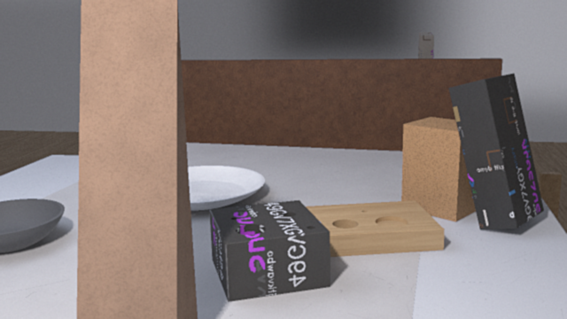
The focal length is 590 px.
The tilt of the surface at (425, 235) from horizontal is 89 deg.
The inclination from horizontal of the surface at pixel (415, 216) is 0 deg.
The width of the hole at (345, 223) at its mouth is 2 cm.
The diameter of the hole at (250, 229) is 2 cm.
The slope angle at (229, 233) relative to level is 0 deg.
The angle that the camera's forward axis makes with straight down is 76 deg.
